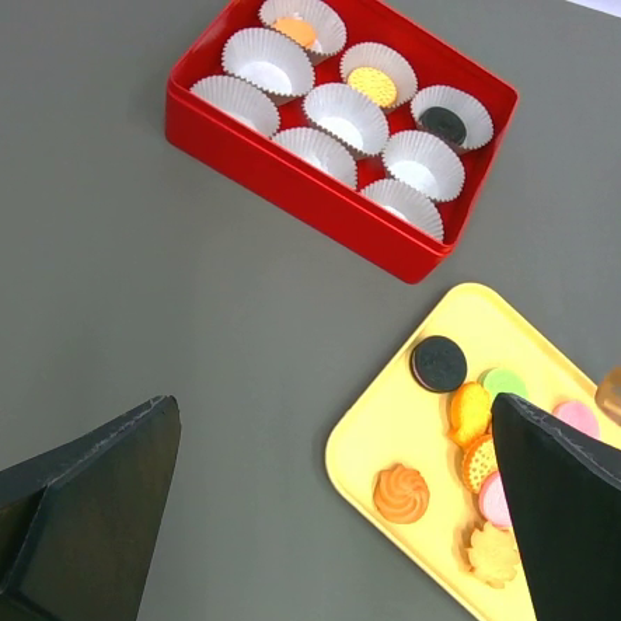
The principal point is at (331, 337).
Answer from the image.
Output the position of the orange swirl minus the position of the fingertips, along camera axes x right, y down, z forward, in cm. Answer: 4.8, 8.9, 23.7
Vector, fingertips to the paper cup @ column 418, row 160, camera axes x right, y down, z forward, cm. Answer: 7.7, -17.7, 33.8
